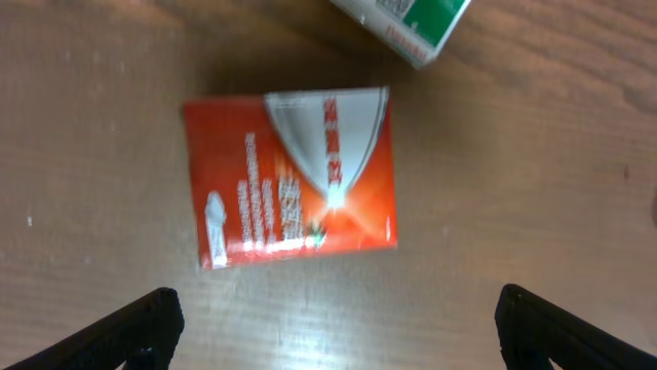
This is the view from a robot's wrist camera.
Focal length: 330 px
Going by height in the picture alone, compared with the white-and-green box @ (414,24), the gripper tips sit lower.
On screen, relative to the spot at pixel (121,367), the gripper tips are higher.
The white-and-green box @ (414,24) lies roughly 12 centimetres from the fingertips.
